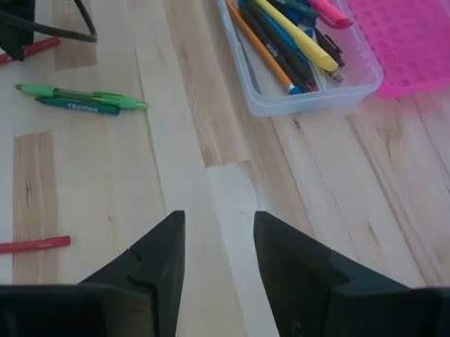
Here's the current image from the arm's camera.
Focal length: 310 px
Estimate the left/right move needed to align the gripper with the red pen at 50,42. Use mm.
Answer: left 171 millimetres
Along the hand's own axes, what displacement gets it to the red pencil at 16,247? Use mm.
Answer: left 158 millimetres / down 93 millimetres / forward 120 millimetres
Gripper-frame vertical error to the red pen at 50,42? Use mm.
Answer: up 73 millimetres
